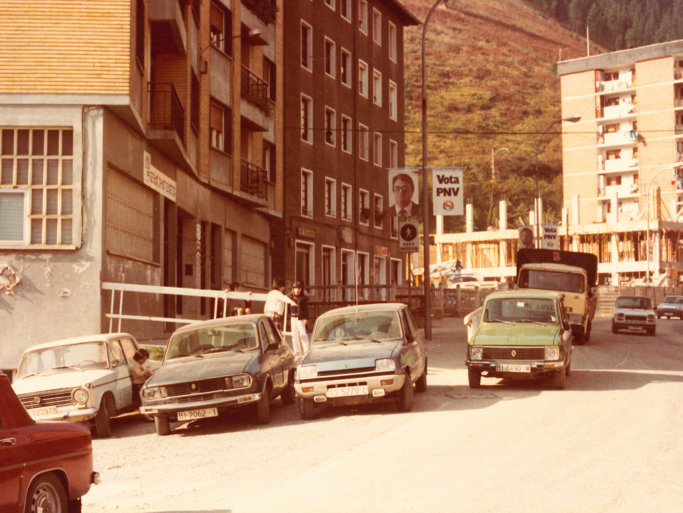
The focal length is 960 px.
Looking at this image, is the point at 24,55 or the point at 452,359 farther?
the point at 452,359

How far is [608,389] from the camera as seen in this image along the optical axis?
16194 mm

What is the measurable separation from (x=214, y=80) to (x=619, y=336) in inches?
628

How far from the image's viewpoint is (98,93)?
14.7 metres

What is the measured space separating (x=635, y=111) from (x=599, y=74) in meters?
4.52

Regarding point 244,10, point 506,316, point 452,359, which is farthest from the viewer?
point 244,10

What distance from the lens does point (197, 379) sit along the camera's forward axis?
1269 cm

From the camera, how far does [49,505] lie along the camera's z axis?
653 cm

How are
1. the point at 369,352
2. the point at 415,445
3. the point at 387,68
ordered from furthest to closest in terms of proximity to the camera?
the point at 387,68 > the point at 369,352 > the point at 415,445

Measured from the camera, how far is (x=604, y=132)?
8014cm

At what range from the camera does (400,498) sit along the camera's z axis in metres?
7.72

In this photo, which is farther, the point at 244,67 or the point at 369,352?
the point at 244,67

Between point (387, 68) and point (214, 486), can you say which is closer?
point (214, 486)

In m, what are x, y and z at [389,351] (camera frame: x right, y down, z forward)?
(0.69, 1.36, 13.73)

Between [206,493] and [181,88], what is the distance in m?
17.4

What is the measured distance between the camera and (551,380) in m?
16.9

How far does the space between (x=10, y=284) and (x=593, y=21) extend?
9022 millimetres

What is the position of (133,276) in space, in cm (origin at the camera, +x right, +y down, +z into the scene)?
(-420, 41, 1928)

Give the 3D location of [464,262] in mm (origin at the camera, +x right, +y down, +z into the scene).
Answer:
(10122, 527, 78748)

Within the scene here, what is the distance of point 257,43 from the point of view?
32594mm

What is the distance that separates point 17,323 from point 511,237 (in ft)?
207

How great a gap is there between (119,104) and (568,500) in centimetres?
1056

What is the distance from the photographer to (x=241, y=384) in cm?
1277
